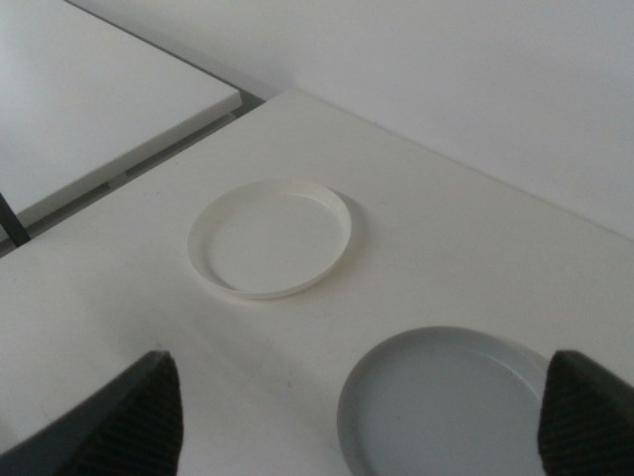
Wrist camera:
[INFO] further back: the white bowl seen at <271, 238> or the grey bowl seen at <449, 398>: the white bowl
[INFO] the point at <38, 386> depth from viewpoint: 22.0 in
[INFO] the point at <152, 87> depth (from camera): 37.7 in
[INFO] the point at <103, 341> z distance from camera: 23.3 in
